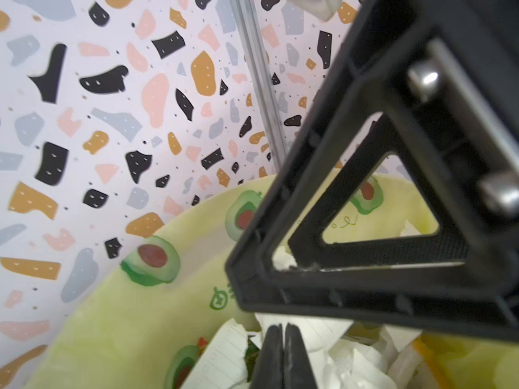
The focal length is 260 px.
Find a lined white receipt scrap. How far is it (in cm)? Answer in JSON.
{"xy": [218, 371], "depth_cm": 21.5}
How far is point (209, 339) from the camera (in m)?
0.225
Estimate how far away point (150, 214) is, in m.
0.422
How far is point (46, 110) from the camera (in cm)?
29.9
